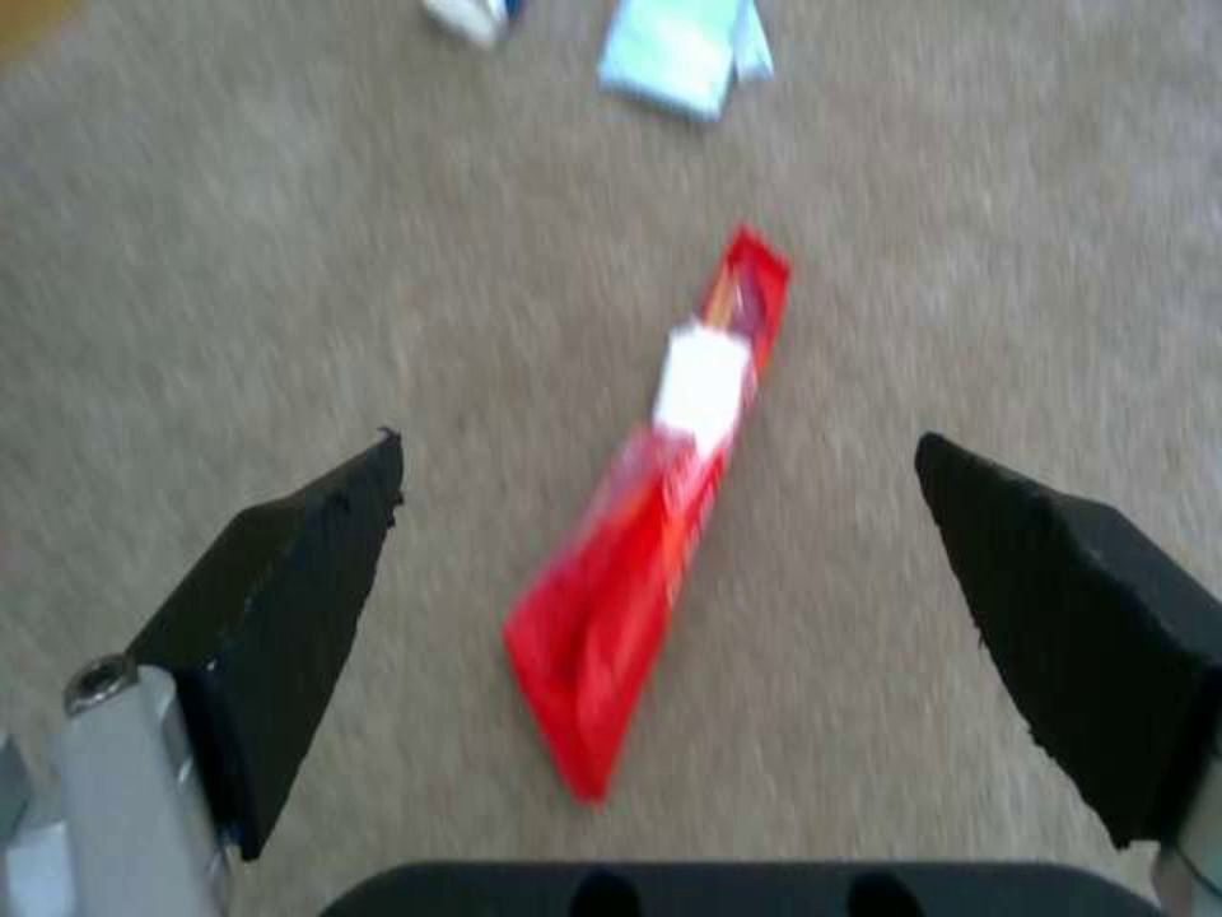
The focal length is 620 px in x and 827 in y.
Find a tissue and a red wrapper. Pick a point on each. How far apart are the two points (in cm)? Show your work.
Tissue: pixel (688, 52), depth ≈ 38.0 cm
Red wrapper: pixel (651, 559), depth ≈ 25.9 cm
Difference in the image plane ≈ 22.2 cm
Depth difference = 38.0 − 25.9 = 12.1 cm
Distance = √(difference in the image plane² + depth difference²) = √(22.2² + 12.1²) = 25.3 cm
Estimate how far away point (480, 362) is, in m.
0.336
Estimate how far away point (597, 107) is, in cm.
39.5
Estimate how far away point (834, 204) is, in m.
0.352
